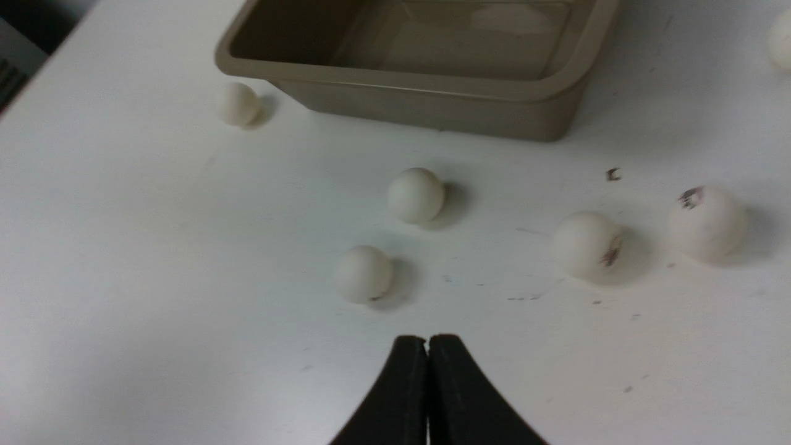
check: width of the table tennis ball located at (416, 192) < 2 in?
Yes
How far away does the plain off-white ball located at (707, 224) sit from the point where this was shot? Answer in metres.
0.300
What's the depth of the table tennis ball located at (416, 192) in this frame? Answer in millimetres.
382
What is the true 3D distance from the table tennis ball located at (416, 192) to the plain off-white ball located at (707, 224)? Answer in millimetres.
175
